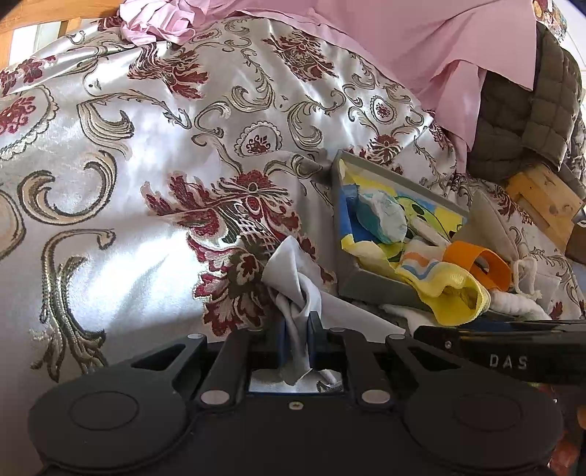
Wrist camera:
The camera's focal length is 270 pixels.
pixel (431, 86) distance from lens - 64.6 cm
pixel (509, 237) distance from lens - 27.4 cm
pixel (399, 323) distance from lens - 21.0 cm
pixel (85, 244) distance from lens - 8.7 cm
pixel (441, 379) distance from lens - 6.2 cm
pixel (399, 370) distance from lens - 7.6 cm
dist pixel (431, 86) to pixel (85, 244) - 90.0 cm
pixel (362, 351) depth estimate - 8.5 cm
